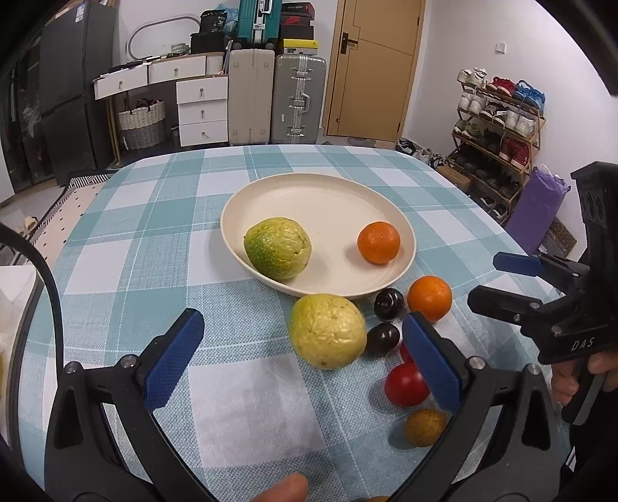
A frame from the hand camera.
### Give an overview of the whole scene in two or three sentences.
A table covered with a teal and white checked cloth holds a cream plate with a green-yellow fruit and an orange one, and more round, fruit-like items sit in front of it. A black gripper with blue pads is in the foreground, and another gripper is held by a hand at the right. Behind the table are suitcases, a white set of drawers, a wooden door and a rack full of shoes.

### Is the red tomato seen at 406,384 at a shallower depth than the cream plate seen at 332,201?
Yep

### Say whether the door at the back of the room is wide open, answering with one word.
No

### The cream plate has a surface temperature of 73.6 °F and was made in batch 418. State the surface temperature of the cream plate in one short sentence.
The cream plate's surface temperature is 73.6 °F.

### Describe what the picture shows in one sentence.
A black gripper with blue pads reaches over a table with a teal and white checked cloth, where assorted fruit-like items lie on and around a cream plate.

